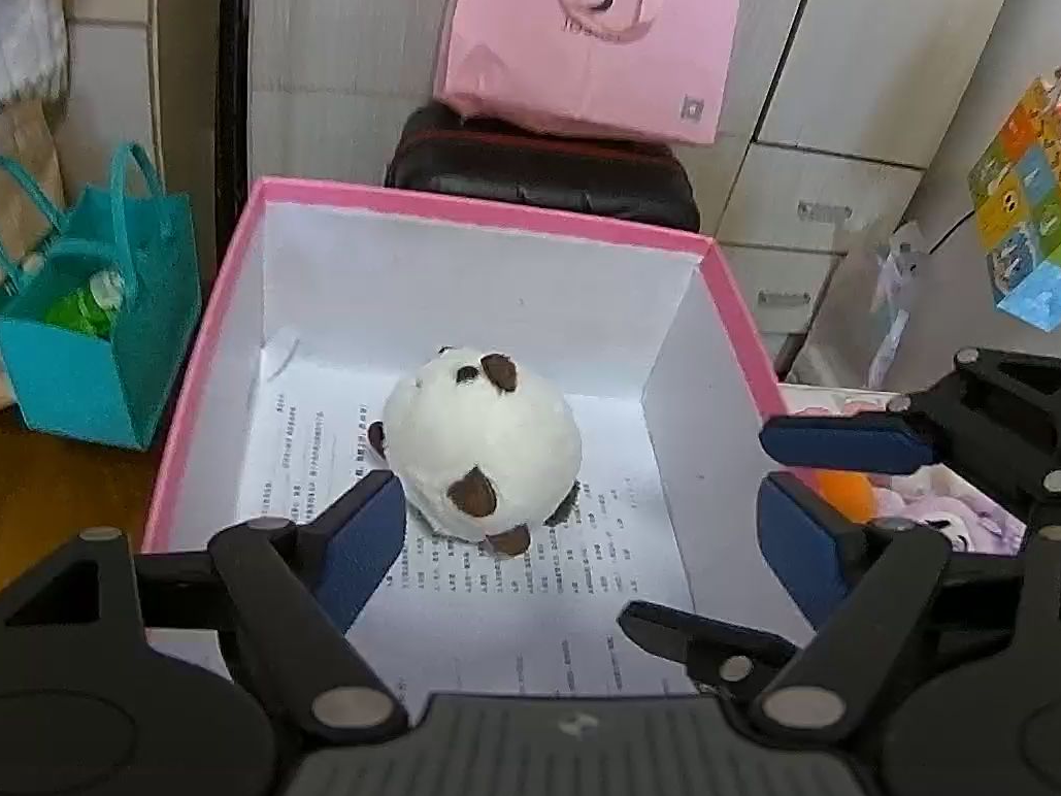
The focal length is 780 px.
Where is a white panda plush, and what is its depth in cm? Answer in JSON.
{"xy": [481, 439], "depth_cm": 26.9}
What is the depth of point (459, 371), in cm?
27.9
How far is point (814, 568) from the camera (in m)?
0.11
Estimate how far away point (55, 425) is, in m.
0.78
